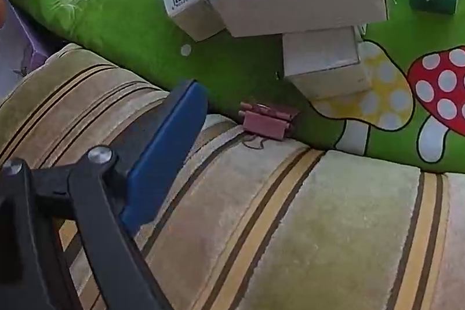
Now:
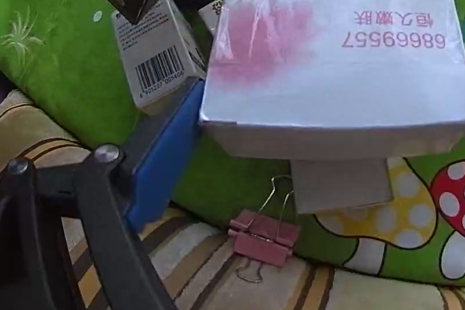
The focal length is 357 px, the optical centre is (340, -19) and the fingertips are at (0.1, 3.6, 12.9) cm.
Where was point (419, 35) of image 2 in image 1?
out of view
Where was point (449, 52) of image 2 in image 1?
out of view
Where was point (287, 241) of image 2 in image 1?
[284, 115]
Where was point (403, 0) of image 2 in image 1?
out of view
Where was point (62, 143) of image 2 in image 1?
[103, 67]
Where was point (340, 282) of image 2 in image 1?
[329, 157]
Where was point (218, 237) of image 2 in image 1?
[232, 122]
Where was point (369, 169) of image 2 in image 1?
[339, 39]
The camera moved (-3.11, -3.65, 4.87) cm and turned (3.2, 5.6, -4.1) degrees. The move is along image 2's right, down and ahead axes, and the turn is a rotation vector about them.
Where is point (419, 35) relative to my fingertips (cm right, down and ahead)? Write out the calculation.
Same point in image 1: out of view, so can't triangulate
Estimated depth ~ 11.5 cm
Right of the camera = (x - centre x) * depth / focal length = (419 - 340) * 11.5 / 357 = 2.5 cm
Down from the camera = (y - centre y) * depth / focal length = (35 - (-19)) * 11.5 / 357 = 1.7 cm
From the fingertips = (right, down, depth) - fingertips = (2.5, 1.7, 11.5) - (0.1, 3.6, 12.9) = (2.4, -1.9, -1.4) cm
Between the fingers? no
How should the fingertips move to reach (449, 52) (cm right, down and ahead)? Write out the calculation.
Same point in image 1: out of view, so can't triangulate
Estimated depth ~ 11.0 cm
Right of the camera ~ 3.5 cm
Down from the camera ~ 2.3 cm
From the fingertips = (right, down, depth) - fingertips = (3.5, 2.3, 11.0) - (0.1, 3.6, 12.9) = (3.4, -1.3, -1.9) cm
Between the fingers? maybe
